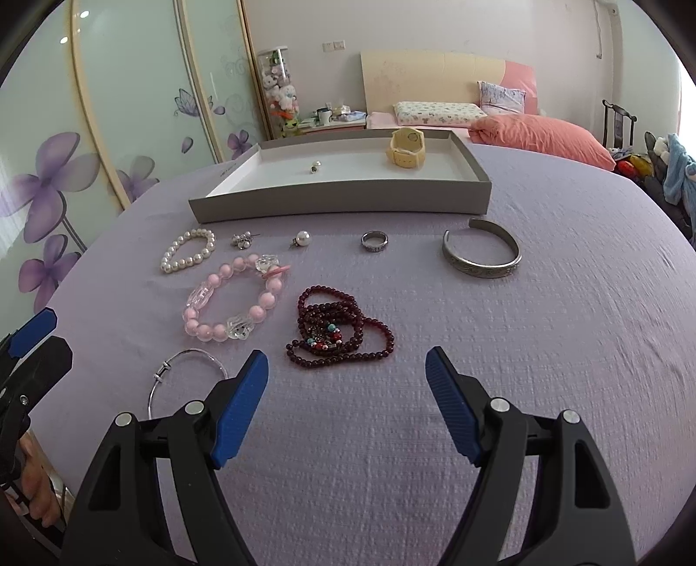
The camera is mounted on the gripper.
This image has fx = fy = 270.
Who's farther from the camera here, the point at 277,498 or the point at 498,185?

The point at 498,185

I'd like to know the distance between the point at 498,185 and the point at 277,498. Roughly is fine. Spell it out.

Thirty-five centimetres

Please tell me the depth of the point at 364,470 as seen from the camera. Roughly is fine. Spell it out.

Ten centimetres

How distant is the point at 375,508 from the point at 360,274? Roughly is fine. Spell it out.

Fifteen centimetres

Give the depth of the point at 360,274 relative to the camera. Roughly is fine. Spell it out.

Nineteen centimetres

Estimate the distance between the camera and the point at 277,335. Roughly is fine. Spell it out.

Sixteen centimetres

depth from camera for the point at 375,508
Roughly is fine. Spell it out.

Nine centimetres

